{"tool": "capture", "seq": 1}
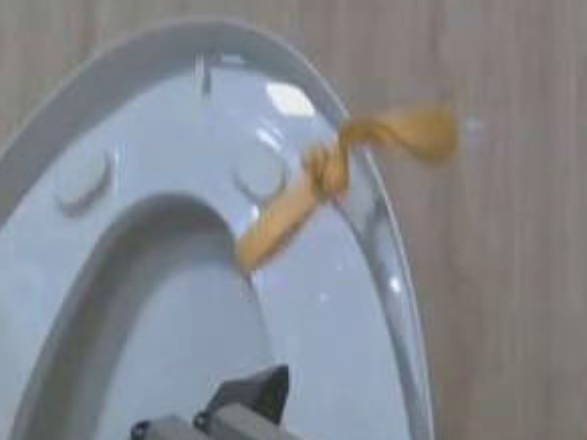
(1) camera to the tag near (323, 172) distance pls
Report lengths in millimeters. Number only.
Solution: 428
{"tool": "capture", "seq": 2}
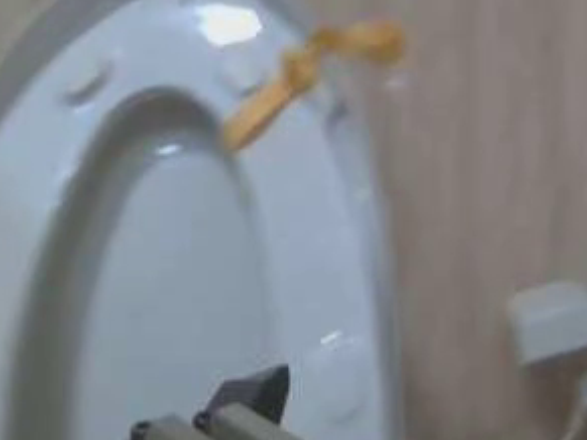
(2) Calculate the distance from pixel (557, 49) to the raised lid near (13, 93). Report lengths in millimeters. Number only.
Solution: 605
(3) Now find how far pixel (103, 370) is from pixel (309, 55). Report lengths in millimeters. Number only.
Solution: 261
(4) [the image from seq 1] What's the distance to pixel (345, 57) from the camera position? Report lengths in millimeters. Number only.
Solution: 726
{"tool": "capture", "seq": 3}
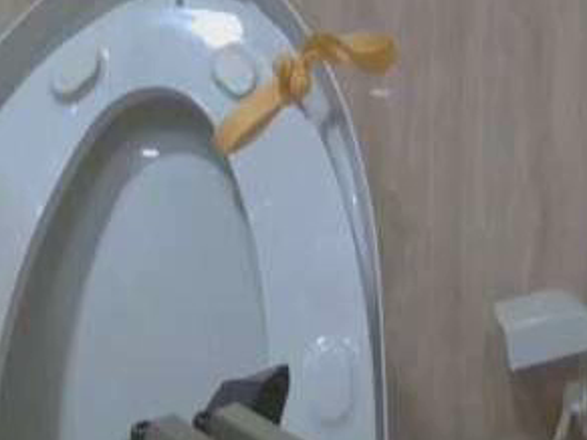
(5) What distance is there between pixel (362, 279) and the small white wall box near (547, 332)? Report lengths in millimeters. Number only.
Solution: 301
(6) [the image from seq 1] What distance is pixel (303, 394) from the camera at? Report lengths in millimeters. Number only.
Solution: 406
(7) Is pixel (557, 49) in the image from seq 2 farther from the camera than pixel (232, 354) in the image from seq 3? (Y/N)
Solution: Y
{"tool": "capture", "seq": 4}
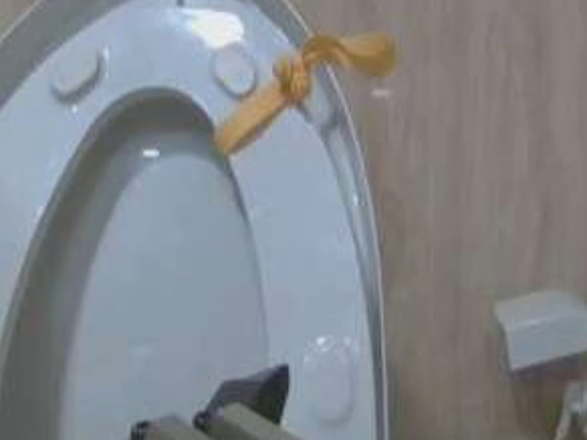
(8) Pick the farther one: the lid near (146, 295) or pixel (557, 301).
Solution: pixel (557, 301)
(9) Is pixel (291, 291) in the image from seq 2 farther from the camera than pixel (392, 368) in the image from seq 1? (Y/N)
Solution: Y
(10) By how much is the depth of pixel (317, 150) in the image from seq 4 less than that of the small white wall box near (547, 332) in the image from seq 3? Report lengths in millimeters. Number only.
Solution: 159
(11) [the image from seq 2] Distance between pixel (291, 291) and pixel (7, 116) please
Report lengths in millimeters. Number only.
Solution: 272
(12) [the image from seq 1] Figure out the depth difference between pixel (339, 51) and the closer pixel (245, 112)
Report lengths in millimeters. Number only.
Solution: 253
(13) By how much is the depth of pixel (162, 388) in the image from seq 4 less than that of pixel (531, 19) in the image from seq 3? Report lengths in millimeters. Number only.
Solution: 223
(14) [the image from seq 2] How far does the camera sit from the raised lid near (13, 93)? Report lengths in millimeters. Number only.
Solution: 593
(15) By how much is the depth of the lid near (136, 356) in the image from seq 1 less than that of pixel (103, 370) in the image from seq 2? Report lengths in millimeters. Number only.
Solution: 78
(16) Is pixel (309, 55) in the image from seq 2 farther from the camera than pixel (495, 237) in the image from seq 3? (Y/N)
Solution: N
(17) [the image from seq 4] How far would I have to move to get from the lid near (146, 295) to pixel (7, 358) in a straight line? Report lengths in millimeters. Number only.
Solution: 105
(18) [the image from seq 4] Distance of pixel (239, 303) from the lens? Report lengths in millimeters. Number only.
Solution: 564
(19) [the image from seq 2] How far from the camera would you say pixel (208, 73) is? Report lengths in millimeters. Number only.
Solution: 554
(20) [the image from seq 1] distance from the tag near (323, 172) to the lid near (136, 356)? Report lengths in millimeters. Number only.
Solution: 179
